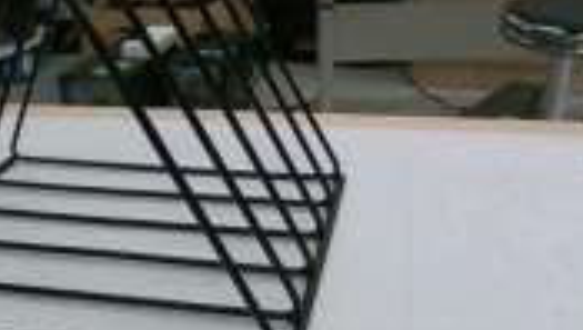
the spot at pixel (418, 155) or the spot at pixel (581, 98) farther away: the spot at pixel (581, 98)
the spot at pixel (578, 308) depth value: 27 centimetres
the spot at pixel (404, 128) or the spot at pixel (374, 81) farther away: the spot at pixel (374, 81)
lens-to-spot at pixel (534, 68) distance: 253 centimetres
the spot at pixel (214, 178) distance from lens: 38 centimetres
